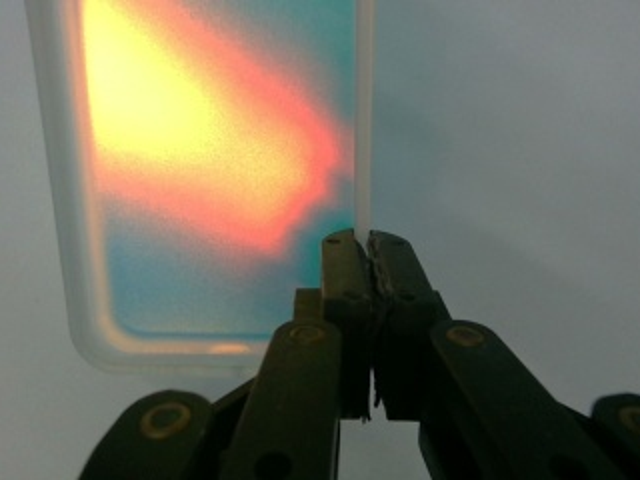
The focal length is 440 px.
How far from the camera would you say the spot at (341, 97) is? roughly 14.7 cm
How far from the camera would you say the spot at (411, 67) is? roughly 15.7 cm
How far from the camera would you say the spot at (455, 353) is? roughly 6.6 cm
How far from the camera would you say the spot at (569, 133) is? roughly 15.1 cm
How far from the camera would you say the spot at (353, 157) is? roughly 15.0 cm
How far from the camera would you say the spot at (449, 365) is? roughly 6.3 cm
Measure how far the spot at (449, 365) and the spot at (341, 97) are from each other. roughly 10.7 cm
